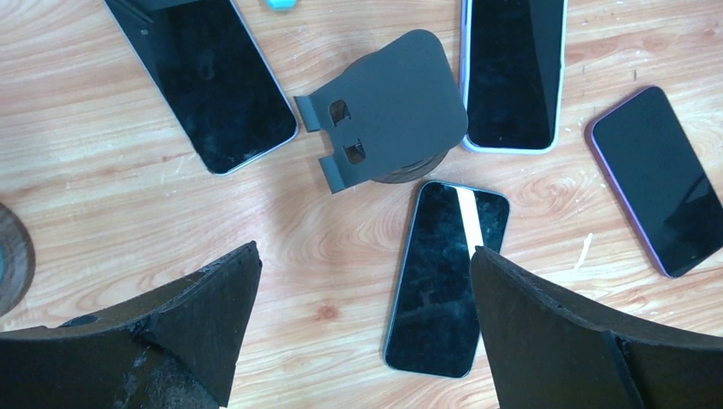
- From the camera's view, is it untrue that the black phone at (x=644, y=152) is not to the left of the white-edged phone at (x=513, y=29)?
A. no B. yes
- A
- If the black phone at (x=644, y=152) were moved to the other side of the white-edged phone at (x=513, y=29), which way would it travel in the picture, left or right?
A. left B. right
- A
